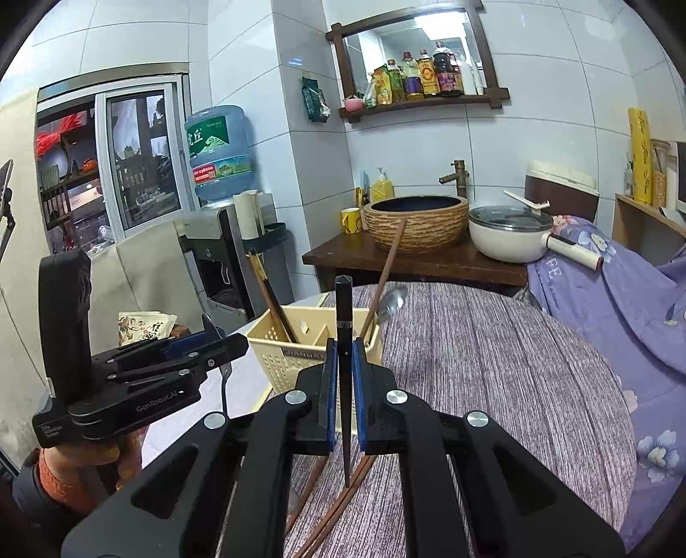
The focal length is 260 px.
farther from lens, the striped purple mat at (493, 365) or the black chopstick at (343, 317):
The striped purple mat.
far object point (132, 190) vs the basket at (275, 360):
Point (132, 190).
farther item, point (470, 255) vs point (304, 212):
Point (304, 212).
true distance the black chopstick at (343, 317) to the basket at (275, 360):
7 in.
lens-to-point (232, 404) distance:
14 in.
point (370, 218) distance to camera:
34 in.
